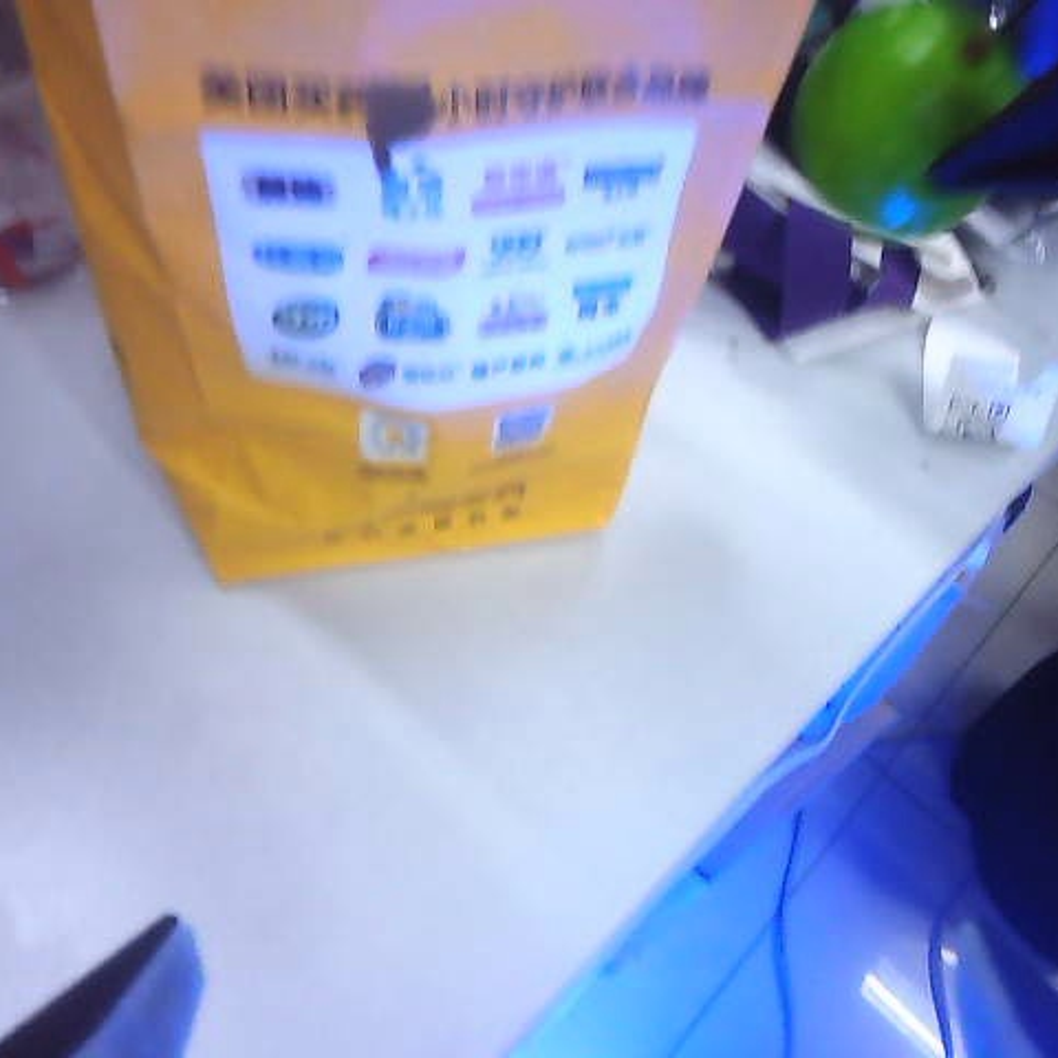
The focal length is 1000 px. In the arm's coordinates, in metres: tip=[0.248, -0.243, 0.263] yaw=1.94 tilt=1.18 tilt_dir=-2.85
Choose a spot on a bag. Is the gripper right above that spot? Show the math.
Bag: at (402, 241)
Going straight down, the gripper lands: below the picture
Offset right in the picture ≈ -0.047 m
Offset up in the picture ≈ 0.173 m
Picture right, in the arm's axes = (cos(yaw), sin(yaw)) = (cos(1.94), sin(1.94)) = (-0.361, 0.933)
Picture up, in the arm's axes = (-sin(yaw), cos(yaw)) = (-0.933, -0.361)
Move = offset right · picture right + offset up · picture up = -0.047 · (-0.361, 0.933) + 0.173 · (-0.933, -0.361) = (-0.144, -0.106) m
Target = tip + move = (0.248, -0.243) + (-0.144, -0.106) = (0.104, -0.349) m
Distance to move = √((-0.144)² + (-0.106)²) = 0.179 m
Lined up (within 0.02 m)? 0.179 ≥ 0.02, so no
